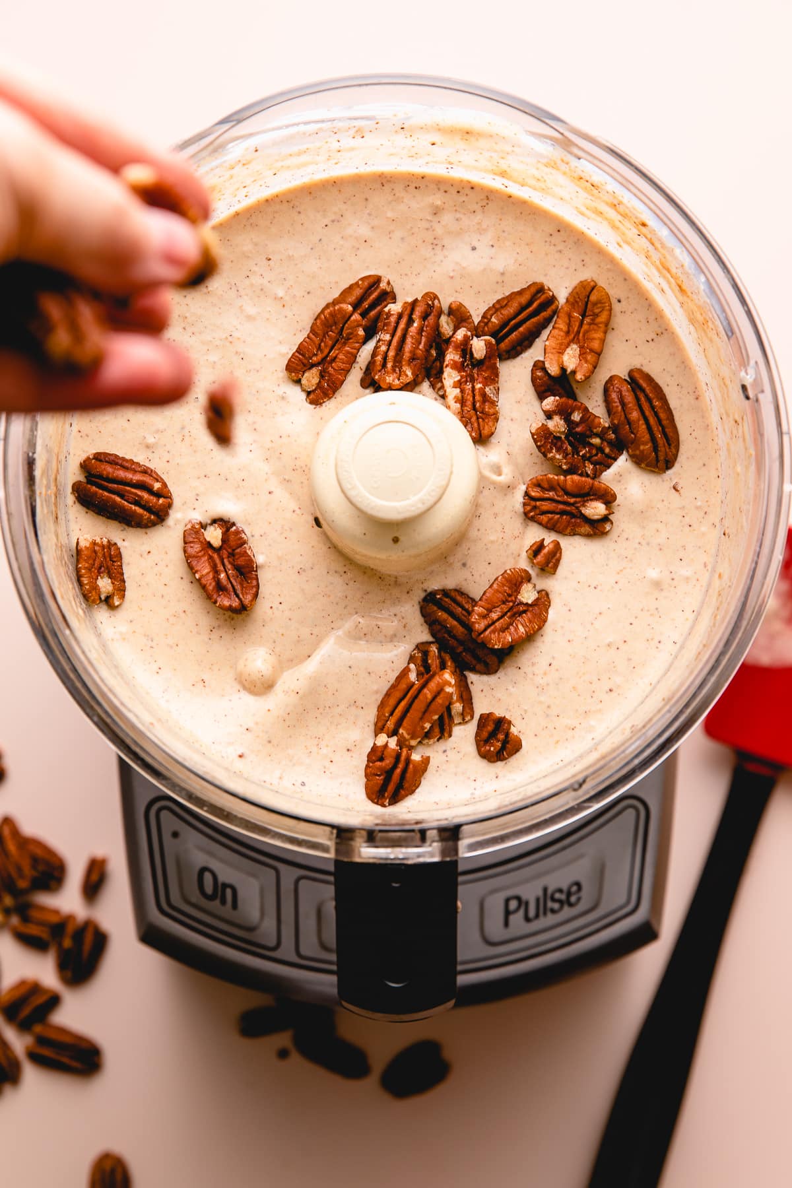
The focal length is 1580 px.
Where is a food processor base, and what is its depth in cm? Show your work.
Pixel: (496, 890)
Edge pixels: (135, 899), (658, 895)
Size in the image = √((658 - 135)² + (899 - 895)²) = 523 px
Actual size ≈ 18.5 cm
Distance from the camera = focal length × actual size / size in the image = 1580 × 18.5 / 523 = 55.9 cm
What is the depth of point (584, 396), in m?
0.52
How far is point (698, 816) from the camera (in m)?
0.62
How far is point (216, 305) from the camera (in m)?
0.52
